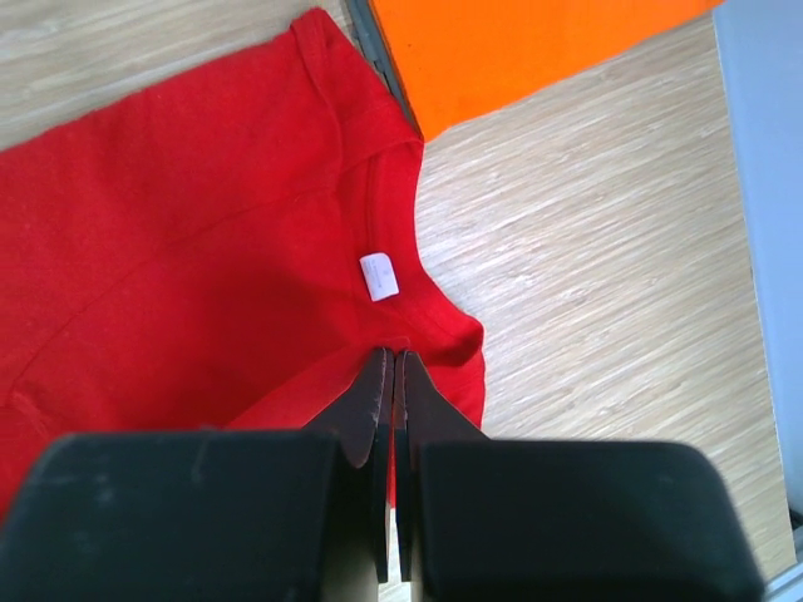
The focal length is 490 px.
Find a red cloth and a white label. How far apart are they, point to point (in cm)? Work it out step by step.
Red cloth: at (191, 226), depth ≈ 25.5 cm
White label: at (378, 269), depth ≈ 28.0 cm
Difference in the image plane ≈ 9.8 cm
Depth difference = 28.0 - 25.5 = 2.5 cm
Distance = sqrt(difference in the image plane^2 + depth difference^2) = sqrt(9.8^2 + 2.5^2) = 10.1 cm
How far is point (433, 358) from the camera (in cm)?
30.5
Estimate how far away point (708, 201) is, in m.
0.35
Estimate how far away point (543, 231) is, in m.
0.32
